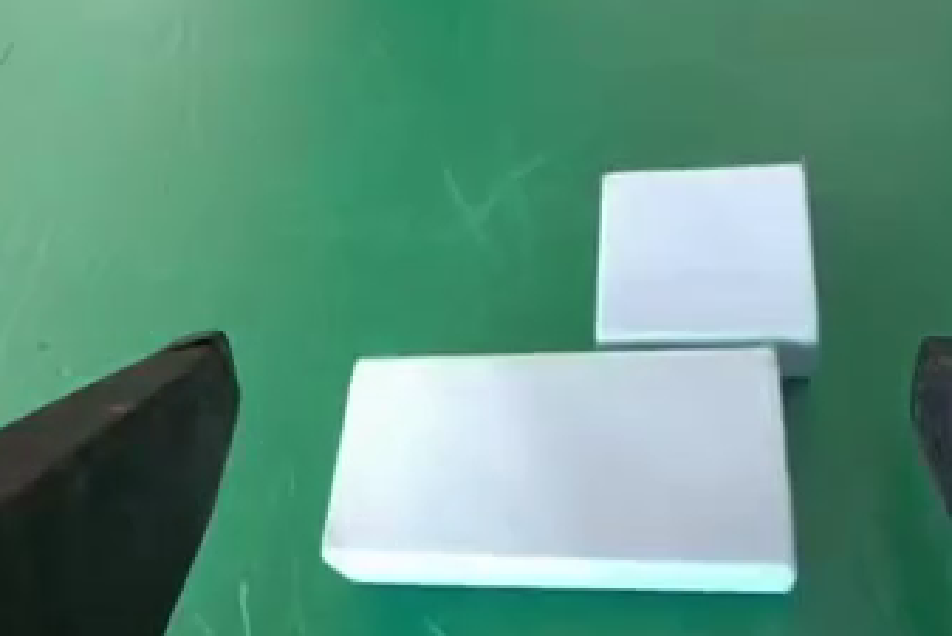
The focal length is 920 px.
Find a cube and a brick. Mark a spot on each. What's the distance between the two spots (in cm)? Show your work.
Cube: pixel (707, 252), depth ≈ 12.6 cm
Brick: pixel (560, 467), depth ≈ 11.3 cm
Offset across the image ≈ 3.4 cm
Depth offset = 12.6 - 11.3 = 1.3 cm
Straight-line distance = √(offset across the image² + depth offset²) = √(3.4² + 1.3²) = 3.6 cm
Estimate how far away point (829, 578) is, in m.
0.11
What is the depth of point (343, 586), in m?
0.12
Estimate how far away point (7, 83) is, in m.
0.20
